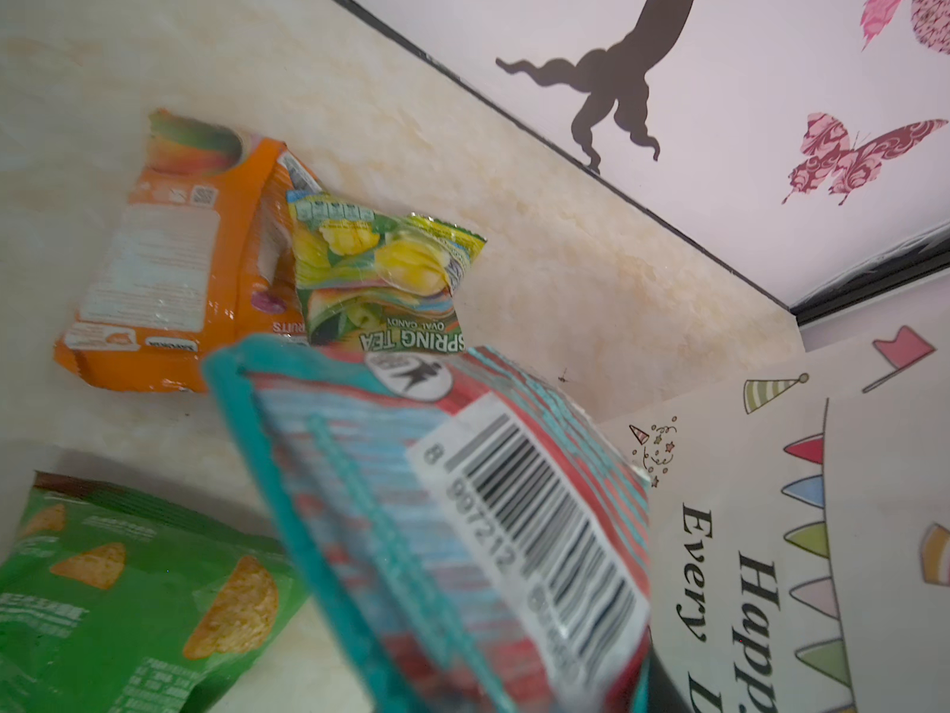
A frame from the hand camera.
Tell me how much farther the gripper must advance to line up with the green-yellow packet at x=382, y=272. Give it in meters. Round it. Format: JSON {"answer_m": 0.17}
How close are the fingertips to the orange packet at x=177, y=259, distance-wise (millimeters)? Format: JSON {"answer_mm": 233}
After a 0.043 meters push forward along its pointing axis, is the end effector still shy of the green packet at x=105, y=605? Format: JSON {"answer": false}
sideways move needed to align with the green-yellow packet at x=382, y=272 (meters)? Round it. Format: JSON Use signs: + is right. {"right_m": -0.08}
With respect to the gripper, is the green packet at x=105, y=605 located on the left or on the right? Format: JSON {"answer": "left"}
